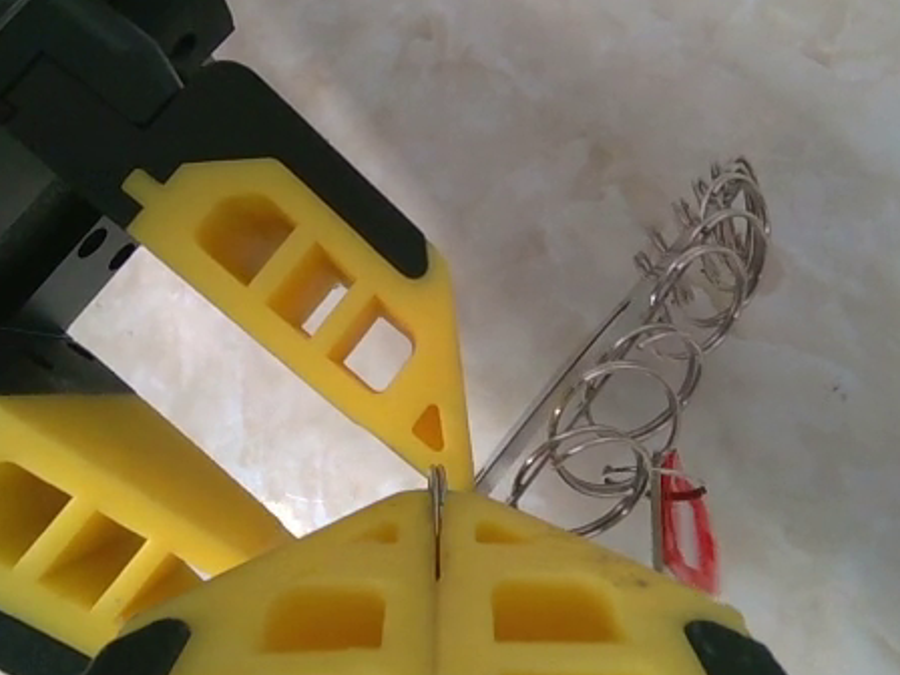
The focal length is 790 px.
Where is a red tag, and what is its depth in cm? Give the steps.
Position in the image: (680, 489)
Edges: (664, 535), (712, 532)
Size in the image = √((712 − 664)² + (535 − 532)²) = 48 px
Real size ≈ 1.3 cm
Depth = focal length × real size ÷ size in the image = 790 × 1.3 ÷ 48 = 21.4 cm
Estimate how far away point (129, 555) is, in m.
0.107
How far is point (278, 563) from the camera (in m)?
0.074
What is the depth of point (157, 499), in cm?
10.4
